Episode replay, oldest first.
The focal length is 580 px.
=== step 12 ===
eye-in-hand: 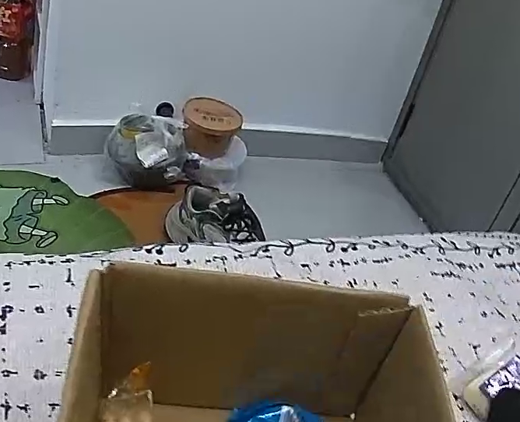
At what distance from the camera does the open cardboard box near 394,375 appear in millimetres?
272 mm.
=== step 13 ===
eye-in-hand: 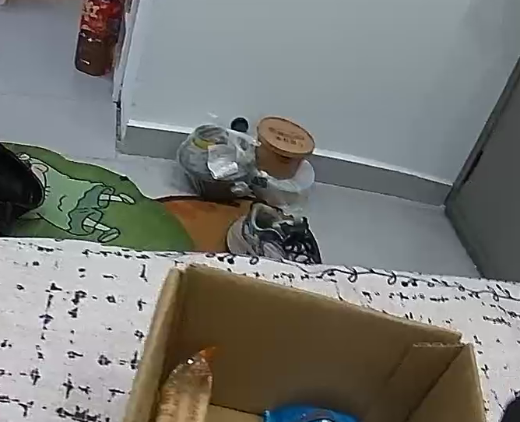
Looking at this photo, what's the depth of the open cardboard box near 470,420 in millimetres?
247 mm.
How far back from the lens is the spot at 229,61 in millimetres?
1318 mm.
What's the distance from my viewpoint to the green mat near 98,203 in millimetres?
1170 mm.
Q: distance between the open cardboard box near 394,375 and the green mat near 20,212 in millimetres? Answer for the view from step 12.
994 mm.
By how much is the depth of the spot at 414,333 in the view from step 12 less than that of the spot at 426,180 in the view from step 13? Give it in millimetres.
1312 mm.
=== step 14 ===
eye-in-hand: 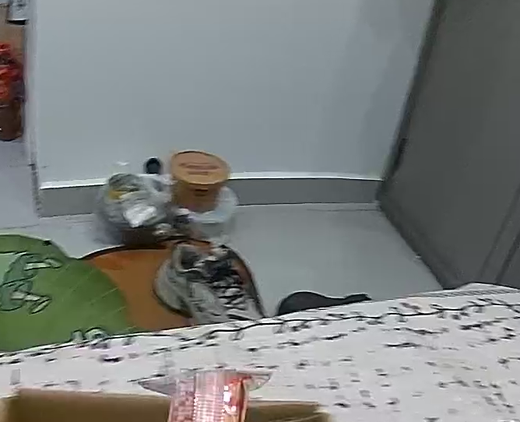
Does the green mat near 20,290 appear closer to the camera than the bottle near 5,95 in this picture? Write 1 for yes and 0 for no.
1
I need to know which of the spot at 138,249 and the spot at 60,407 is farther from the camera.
The spot at 138,249.
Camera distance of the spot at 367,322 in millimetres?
452 mm.
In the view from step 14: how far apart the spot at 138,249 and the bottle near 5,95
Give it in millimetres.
659 mm.
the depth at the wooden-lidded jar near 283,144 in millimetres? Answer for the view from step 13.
1277 mm.
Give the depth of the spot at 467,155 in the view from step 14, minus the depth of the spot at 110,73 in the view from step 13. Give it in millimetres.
-332 mm.
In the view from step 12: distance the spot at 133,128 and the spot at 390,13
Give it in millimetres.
705 mm.
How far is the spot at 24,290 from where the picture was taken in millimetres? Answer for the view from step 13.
340 mm.
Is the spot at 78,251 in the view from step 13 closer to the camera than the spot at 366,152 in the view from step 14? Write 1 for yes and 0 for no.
1
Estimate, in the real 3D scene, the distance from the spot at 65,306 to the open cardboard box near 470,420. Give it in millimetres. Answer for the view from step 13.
243 mm.
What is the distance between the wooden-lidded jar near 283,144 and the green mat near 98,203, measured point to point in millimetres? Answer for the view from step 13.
416 mm.
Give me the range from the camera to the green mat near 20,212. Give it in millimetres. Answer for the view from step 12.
1099 mm.
